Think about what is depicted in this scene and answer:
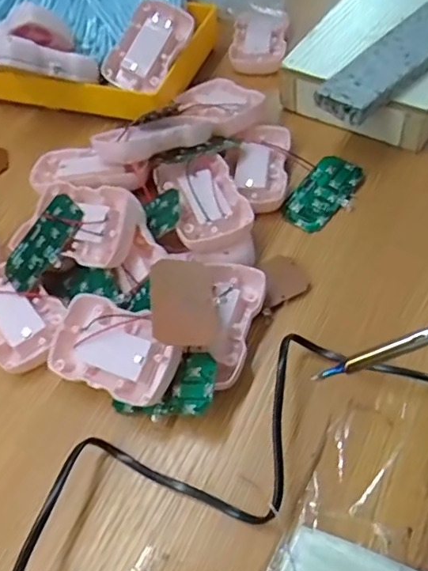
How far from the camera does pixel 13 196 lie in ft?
1.582

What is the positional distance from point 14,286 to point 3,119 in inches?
9.07

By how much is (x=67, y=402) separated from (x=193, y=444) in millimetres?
87

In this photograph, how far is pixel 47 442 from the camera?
1.127 feet

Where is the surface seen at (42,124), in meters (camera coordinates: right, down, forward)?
(-0.162, -0.153, 0.545)

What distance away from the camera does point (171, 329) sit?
32.1 cm

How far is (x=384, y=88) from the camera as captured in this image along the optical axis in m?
0.417

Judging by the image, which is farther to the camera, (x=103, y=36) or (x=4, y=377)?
(x=103, y=36)

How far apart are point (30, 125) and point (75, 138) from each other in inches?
1.95

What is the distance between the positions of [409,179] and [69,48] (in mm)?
320

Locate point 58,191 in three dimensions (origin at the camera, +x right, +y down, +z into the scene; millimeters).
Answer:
(-111, -67, 410)

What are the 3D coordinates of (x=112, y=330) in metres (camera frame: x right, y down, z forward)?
(-0.062, 0.029, 0.348)

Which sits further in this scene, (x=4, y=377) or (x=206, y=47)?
(x=206, y=47)

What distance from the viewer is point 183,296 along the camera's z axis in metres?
0.340

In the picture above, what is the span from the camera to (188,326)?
327 mm

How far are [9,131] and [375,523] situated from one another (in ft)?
1.556

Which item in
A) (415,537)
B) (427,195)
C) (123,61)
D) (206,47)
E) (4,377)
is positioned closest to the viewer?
(415,537)

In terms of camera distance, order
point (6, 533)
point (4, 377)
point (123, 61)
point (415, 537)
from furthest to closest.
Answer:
point (123, 61) > point (4, 377) > point (6, 533) > point (415, 537)

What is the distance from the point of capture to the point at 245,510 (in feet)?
0.983

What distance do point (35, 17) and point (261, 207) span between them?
249mm

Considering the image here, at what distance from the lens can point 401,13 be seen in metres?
0.487

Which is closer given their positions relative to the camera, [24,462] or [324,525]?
[324,525]

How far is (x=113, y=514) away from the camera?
31.2 centimetres
